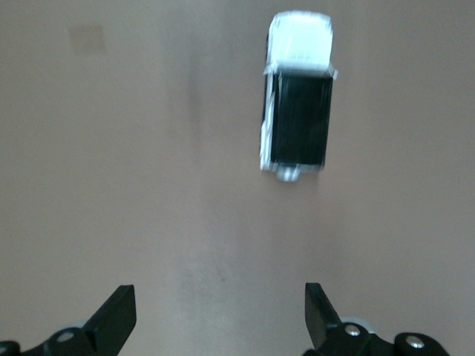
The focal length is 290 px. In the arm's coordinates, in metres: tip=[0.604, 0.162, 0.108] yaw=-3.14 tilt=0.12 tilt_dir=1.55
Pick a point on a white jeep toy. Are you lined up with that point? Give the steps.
White jeep toy: at (297, 111)
Going straight down, the gripper lands at: (229, 220)
Offset right in the picture ≈ 0.055 m
Offset up in the picture ≈ 0.101 m
Picture right, in the arm's axes = (cos(yaw), sin(yaw)) = (cos(-3.14), sin(-3.14)) = (-1.000, -0.002)
Picture up, in the arm's axes = (-sin(yaw), cos(yaw)) = (0.002, -1.000)
Move = offset right × picture right + offset up × picture up = 0.055 × (-1.000, -0.002) + 0.101 × (0.002, -1.000) = (-0.055, -0.101) m
New position = tip + move = (0.604, 0.162) + (-0.055, -0.101) = (0.549, 0.061) m
Distance to move = √((-0.055)² + (-0.101)²) = 0.115 m
Lined up (within 0.02 m)? 0.115 ≥ 0.02, so no
